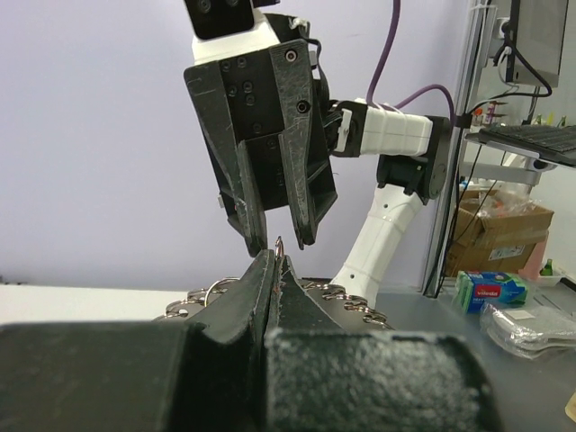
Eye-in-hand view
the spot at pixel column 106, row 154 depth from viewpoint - 30 in
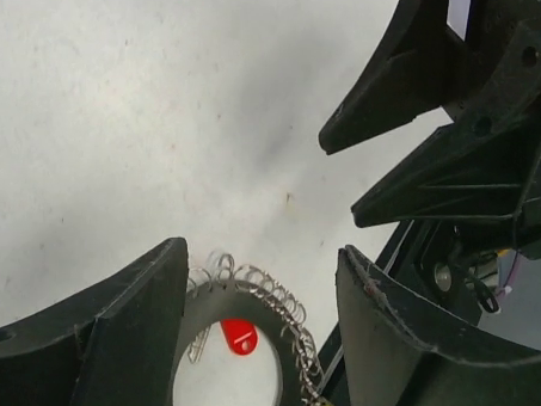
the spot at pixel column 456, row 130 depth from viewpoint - 8 in
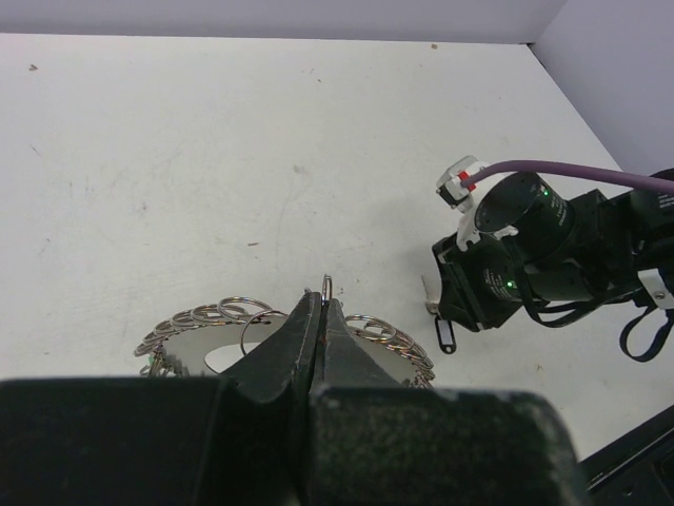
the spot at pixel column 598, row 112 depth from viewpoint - 33 in
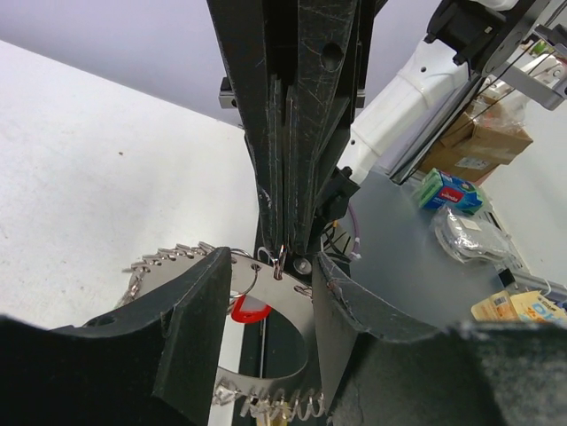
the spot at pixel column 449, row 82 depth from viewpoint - 17 in
